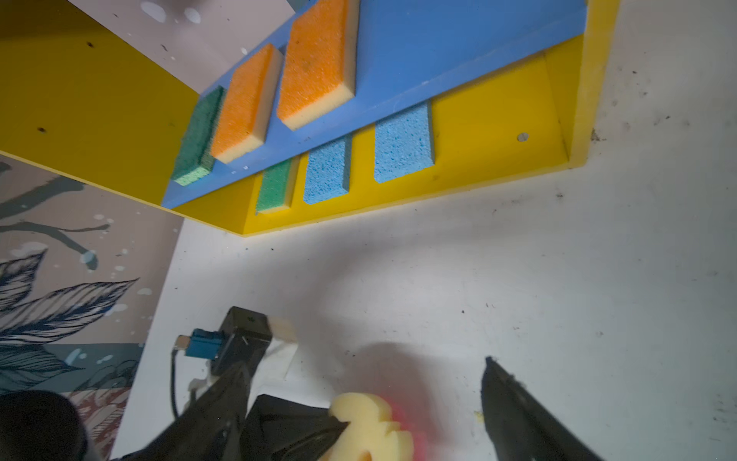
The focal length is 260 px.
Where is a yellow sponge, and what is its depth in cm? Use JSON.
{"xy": [372, 439], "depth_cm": 19.3}
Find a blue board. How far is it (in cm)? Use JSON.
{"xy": [431, 45], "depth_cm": 17.2}
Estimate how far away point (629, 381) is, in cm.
17.5
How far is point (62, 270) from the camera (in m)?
0.549
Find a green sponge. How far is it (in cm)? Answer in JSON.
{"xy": [193, 165], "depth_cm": 30.6}
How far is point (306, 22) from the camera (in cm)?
24.5
